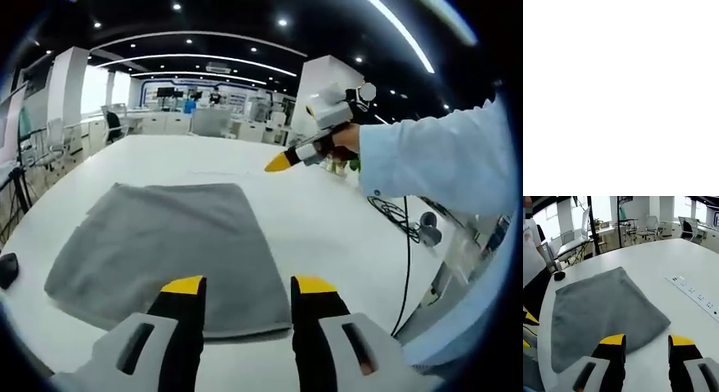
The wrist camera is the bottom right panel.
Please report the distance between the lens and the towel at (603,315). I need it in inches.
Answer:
11.6 in
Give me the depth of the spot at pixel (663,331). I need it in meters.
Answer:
0.221 m
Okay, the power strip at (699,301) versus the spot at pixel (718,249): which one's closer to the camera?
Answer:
the power strip at (699,301)
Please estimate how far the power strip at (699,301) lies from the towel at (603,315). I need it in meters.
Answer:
0.306 m
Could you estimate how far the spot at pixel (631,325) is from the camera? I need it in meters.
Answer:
0.254 m
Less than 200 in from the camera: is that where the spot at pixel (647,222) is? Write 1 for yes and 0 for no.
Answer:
1
